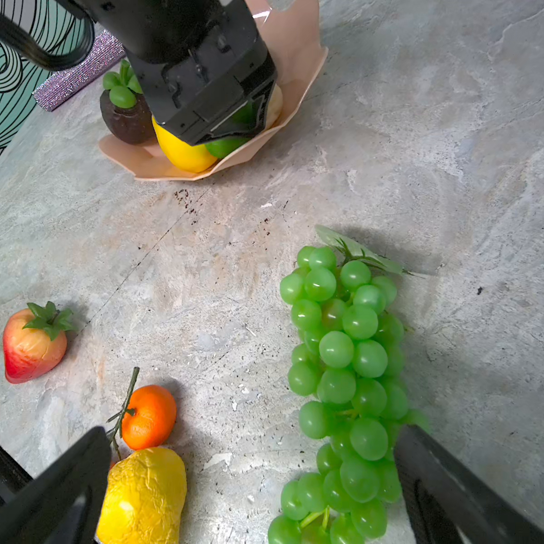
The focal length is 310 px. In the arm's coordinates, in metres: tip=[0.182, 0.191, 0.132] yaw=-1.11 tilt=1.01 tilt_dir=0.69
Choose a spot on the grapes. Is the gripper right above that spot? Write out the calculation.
Grapes: at (346, 367)
Where the gripper would land: (317, 443)
Offset right in the picture ≈ 0.029 m
Offset up in the picture ≈ 0.031 m
Picture right, in the arm's axes = (cos(yaw), sin(yaw)) = (cos(-1.11), sin(-1.11)) = (0.445, -0.896)
Picture up, in the arm's axes = (-sin(yaw), cos(yaw)) = (0.896, 0.445)
Move = offset right × picture right + offset up × picture up = 0.029 × (0.445, -0.896) + 0.031 × (0.896, 0.445) = (0.041, -0.012) m
Target = tip + move = (0.182, 0.191) + (0.041, -0.012) = (0.223, 0.179) m
Length of the move = √(0.041² + (-0.012)²) = 0.043 m
Lined up (within 0.02 m)? 0.043 ≥ 0.02, so no
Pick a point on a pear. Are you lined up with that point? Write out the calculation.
Pear: at (143, 499)
Where the gripper would land: (317, 443)
Offset right in the picture ≈ -0.093 m
Offset up in the picture ≈ -0.026 m
Picture right, in the arm's axes = (cos(yaw), sin(yaw)) = (cos(-1.11), sin(-1.11)) = (0.445, -0.896)
Picture up, in the arm's axes = (-sin(yaw), cos(yaw)) = (0.896, 0.445)
Move = offset right × picture right + offset up × picture up = -0.093 × (0.445, -0.896) + (-0.026) × (0.896, 0.445) = (-0.065, 0.072) m
Target = tip + move = (0.182, 0.191) + (-0.065, 0.072) = (0.117, 0.263) m
Length of the move = √((-0.065)² + 0.072²) = 0.097 m
Lined up (within 0.02 m)? 0.097 ≥ 0.02, so no
